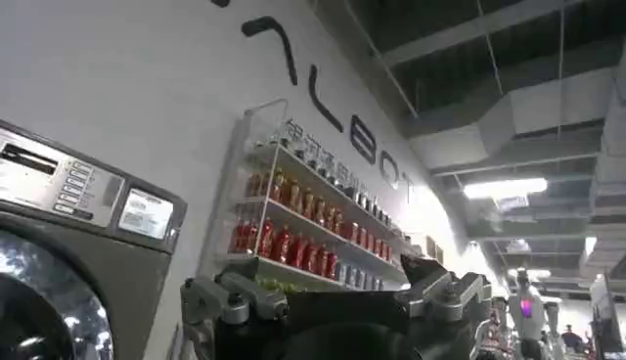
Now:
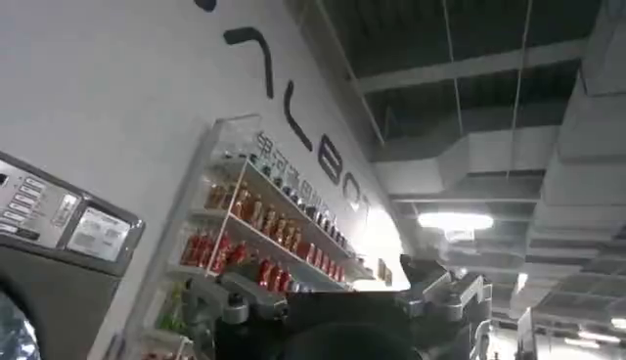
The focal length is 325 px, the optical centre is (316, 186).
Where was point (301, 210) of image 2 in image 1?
[340, 191]
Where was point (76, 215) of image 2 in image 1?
[123, 196]
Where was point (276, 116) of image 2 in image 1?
[302, 101]
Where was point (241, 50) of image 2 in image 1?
[259, 41]
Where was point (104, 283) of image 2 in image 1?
[156, 259]
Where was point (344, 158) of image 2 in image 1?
[377, 137]
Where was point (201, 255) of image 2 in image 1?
[248, 242]
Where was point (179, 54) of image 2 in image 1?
[202, 52]
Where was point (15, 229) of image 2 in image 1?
[71, 210]
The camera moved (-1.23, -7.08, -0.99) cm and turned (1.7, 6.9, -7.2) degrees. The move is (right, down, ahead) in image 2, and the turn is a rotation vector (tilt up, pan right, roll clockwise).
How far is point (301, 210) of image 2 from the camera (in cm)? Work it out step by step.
In image 1: (340, 191)
Lens distortion: small
Corrected for the turn = (340, 191) rotated by (-1.7, -6.9, 7.2) degrees = (299, 201)
Disparity in y = 201 − 210 = -9 px, too small to triangulate
Depth ≈ 227.9 cm
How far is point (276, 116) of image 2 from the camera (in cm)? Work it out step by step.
In image 1: (302, 101)
Lens distortion: small
Corrected for the turn = (302, 101) rotated by (-1.7, -6.9, 7.2) degrees = (273, 107)
Disparity in y = 107 − 116 = -9 px, too small to triangulate
Depth ≈ 271.0 cm
